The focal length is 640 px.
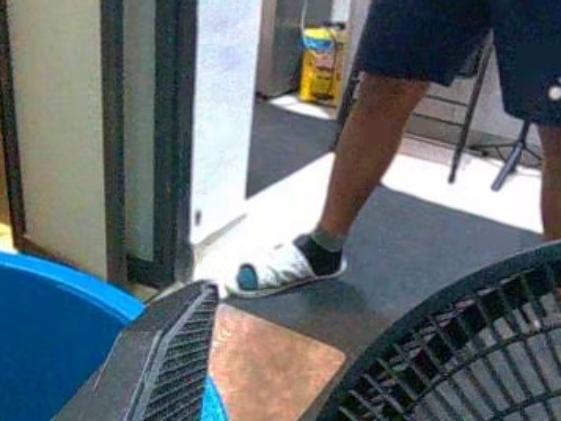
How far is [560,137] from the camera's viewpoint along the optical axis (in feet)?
3.224

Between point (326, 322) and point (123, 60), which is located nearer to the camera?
point (123, 60)

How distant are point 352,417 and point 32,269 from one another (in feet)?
0.535

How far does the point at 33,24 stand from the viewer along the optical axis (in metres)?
1.072

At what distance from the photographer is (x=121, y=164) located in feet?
3.436

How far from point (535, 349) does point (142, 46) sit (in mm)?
948

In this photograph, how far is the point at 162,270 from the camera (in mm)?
1222

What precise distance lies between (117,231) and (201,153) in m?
0.218

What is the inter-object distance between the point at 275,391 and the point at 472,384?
0.808 metres

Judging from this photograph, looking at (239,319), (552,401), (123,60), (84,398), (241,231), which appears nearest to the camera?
(84,398)

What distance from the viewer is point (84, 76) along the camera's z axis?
1.039m

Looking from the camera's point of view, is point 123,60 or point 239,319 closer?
point 123,60

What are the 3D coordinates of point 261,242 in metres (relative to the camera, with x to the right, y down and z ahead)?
(-0.041, 0.072, 1.446)

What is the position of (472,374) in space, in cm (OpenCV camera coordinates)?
(7.1, 6.1, 23.0)

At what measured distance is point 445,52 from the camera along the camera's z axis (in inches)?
40.18

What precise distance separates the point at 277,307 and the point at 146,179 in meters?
0.336

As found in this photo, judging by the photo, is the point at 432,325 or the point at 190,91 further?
the point at 190,91

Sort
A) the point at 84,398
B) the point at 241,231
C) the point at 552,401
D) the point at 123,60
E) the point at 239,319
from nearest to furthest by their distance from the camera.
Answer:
the point at 84,398, the point at 552,401, the point at 123,60, the point at 239,319, the point at 241,231

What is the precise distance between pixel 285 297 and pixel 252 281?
0.240ft

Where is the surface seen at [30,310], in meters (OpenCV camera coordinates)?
(-0.116, 0.046, 0.307)

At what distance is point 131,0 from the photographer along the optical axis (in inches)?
40.67

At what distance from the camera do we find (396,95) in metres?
1.082

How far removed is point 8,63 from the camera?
1.137m
